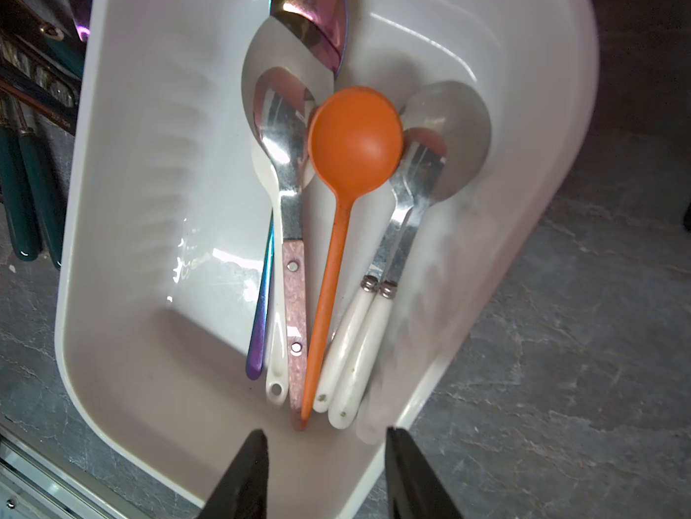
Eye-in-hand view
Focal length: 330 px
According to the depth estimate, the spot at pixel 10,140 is 21 centimetres from the camera.
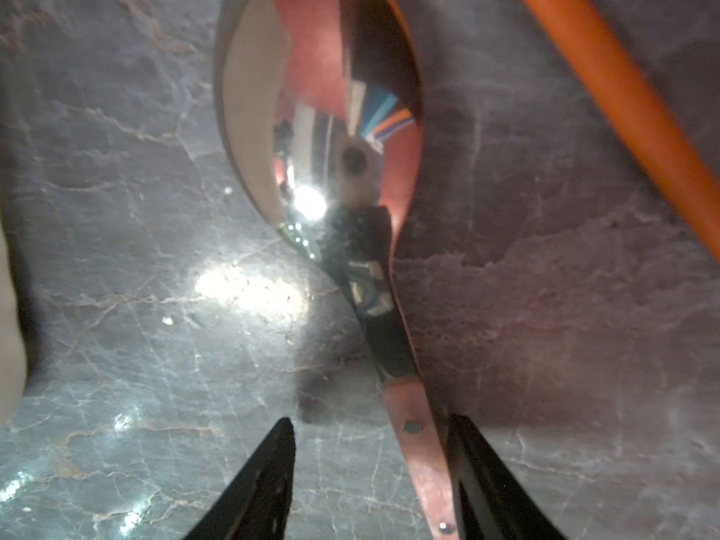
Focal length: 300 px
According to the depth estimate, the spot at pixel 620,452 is 10 centimetres from the camera.
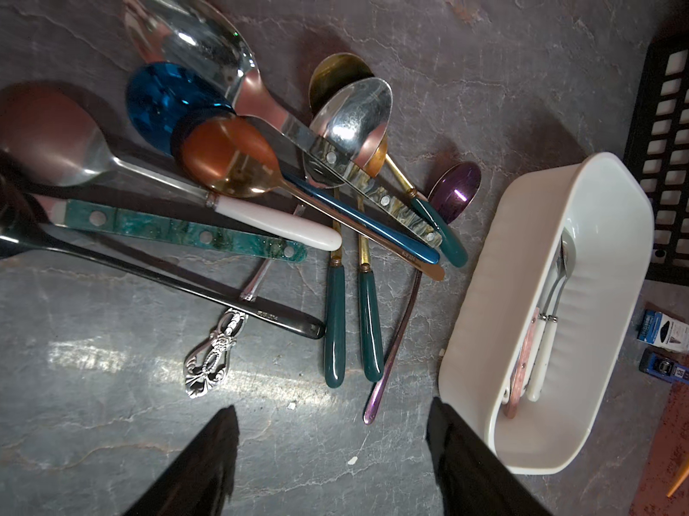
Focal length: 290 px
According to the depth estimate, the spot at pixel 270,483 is 21 centimetres from the camera.
